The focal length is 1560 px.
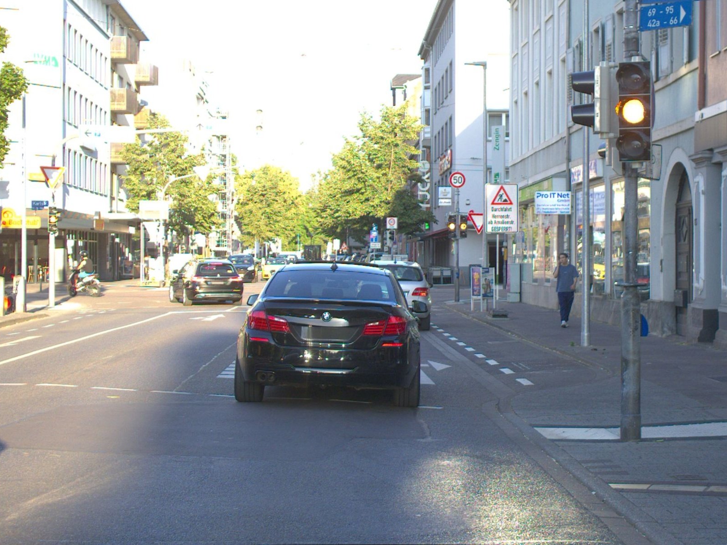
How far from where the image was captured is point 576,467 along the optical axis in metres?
11.5

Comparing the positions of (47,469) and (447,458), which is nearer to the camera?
(47,469)

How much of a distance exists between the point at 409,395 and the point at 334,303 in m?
1.29

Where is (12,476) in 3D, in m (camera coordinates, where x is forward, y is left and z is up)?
(10.32, 2.32, -1.34)

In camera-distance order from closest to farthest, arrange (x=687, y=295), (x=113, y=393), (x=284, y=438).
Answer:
1. (x=284, y=438)
2. (x=113, y=393)
3. (x=687, y=295)

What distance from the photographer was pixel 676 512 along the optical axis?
9.20m

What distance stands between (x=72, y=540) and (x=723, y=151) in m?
19.7

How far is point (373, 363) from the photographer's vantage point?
1460cm

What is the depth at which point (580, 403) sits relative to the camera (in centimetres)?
1624

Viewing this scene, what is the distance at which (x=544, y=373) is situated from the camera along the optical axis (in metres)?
21.2

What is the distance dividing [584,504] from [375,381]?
525cm

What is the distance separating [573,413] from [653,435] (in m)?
2.06

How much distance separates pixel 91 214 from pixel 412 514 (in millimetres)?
65052

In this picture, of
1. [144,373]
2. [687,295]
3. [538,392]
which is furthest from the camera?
[687,295]

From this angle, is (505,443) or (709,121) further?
(709,121)

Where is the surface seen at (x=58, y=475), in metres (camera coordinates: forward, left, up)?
(10.42, 2.04, -1.35)

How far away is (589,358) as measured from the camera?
77.3 ft

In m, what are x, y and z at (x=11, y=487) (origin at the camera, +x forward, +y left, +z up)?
(9.88, 2.23, -1.36)

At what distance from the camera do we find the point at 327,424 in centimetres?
1371

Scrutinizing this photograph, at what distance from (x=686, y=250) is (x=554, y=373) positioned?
9913mm

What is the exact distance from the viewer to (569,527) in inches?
338

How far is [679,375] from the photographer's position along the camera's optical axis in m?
19.9
